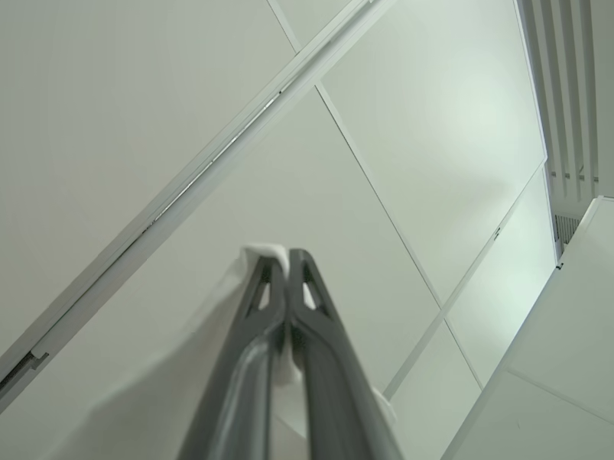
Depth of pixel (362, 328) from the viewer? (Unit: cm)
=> 108.1
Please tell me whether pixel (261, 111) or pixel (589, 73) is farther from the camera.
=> pixel (589, 73)
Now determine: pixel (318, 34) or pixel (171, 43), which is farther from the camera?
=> pixel (318, 34)
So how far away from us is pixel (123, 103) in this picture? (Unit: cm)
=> 59.6
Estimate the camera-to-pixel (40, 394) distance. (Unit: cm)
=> 61.6
